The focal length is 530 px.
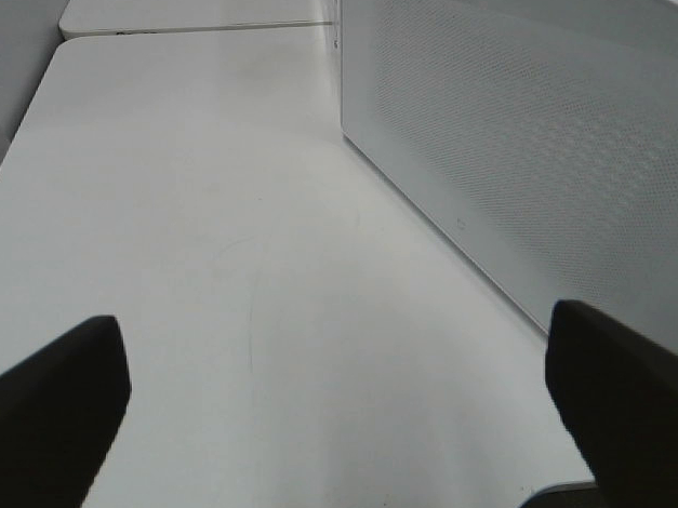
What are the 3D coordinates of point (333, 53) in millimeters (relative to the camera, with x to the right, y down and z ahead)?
(-7, -243, 639)

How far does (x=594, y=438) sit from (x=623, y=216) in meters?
0.22

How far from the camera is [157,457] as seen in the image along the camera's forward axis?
0.35 m

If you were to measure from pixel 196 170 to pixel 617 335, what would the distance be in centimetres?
46.8

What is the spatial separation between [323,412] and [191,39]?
510 millimetres

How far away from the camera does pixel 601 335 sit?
10.1cm

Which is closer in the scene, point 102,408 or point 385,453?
point 102,408

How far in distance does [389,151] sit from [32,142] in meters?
0.37

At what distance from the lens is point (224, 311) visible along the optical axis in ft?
1.37

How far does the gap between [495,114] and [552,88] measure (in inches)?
1.95

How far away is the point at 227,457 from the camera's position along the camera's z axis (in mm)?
351

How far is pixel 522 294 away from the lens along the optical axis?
40.8 centimetres

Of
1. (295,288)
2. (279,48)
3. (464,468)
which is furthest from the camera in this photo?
(279,48)

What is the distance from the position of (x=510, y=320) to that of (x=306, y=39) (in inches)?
17.37

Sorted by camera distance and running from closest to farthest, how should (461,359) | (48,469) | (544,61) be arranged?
1. (48,469)
2. (544,61)
3. (461,359)

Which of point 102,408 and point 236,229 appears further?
point 236,229

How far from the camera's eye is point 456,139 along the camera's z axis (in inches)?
15.22

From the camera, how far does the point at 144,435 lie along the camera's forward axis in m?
0.36

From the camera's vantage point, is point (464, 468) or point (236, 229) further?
point (236, 229)

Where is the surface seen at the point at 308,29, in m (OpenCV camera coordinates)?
(-0.039, -0.288, 0.675)

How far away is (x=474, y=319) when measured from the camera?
0.41 meters

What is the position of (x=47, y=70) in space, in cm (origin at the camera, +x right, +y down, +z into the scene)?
(-34.5, -21.7, 62.7)

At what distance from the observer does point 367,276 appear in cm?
43.6
